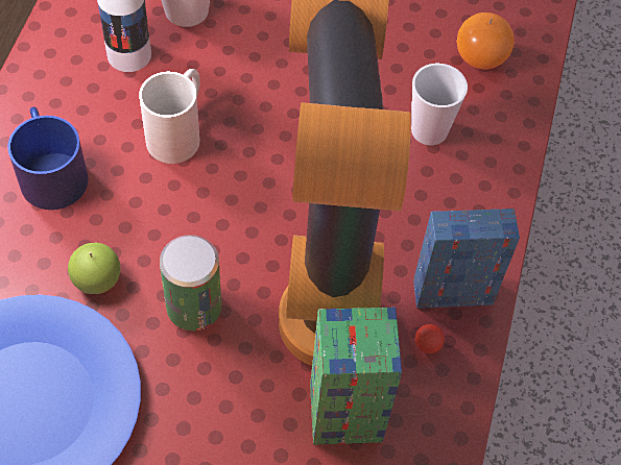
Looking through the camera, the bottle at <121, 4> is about 4.7 feet away.
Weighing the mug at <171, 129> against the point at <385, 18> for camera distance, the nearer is the point at <385, 18>.
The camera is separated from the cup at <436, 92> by 4.9 feet.
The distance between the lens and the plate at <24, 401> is 4.3 feet.
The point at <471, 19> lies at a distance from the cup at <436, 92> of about 0.4 feet.
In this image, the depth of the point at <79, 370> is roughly 4.3 feet.
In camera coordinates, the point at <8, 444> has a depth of 4.2 feet.
